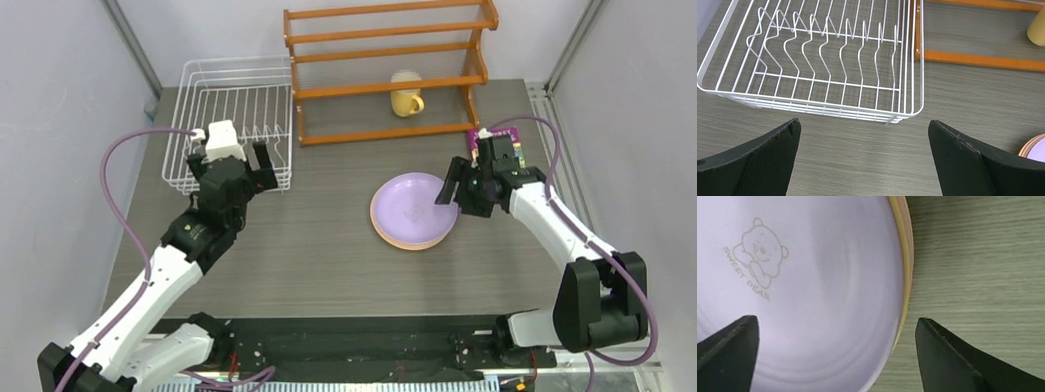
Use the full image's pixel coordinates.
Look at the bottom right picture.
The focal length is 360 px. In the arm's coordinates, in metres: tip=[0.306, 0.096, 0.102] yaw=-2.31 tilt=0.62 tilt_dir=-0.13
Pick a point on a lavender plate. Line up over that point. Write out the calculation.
Lavender plate: at (766, 223)
Spot straight below the gripper: (889, 260)
Gap right in the picture ~ -0.073 m
Gap up in the picture ~ 0.021 m
Picture right, in the arm's axes = (cos(yaw), sin(yaw)) = (cos(-2.31), sin(-2.31)) = (-0.674, -0.739)
Picture up, in the arm's axes = (-sin(yaw), cos(yaw)) = (0.739, -0.674)
Move = gap right * picture right + gap up * picture up = -0.073 * (-0.674, -0.739) + 0.021 * (0.739, -0.674) = (0.065, 0.040) m
Target = tip + move = (0.306, 0.096) + (0.065, 0.040) = (0.371, 0.136) m
Length of the move = sqrt(0.065**2 + 0.040**2) = 0.076 m
Lined up to begin with (within 0.02 m)? 0.076 >= 0.02, so no
